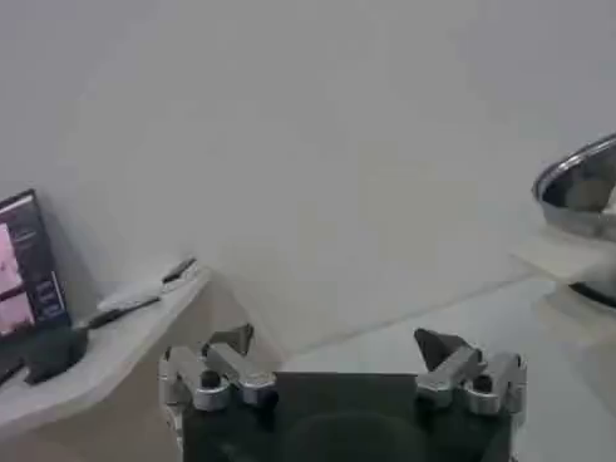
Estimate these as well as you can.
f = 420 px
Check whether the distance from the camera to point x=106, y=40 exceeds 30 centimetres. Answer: yep
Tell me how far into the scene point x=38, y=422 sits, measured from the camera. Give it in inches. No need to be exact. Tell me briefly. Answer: Point x=38, y=422 appears at a camera distance of 16 inches.
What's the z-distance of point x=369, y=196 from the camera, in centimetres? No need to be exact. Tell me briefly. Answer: The z-distance from the camera to point x=369, y=196 is 67 centimetres.
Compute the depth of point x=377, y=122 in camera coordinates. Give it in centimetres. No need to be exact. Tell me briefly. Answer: The range from the camera to point x=377, y=122 is 64 centimetres.
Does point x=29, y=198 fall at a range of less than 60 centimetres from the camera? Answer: nope
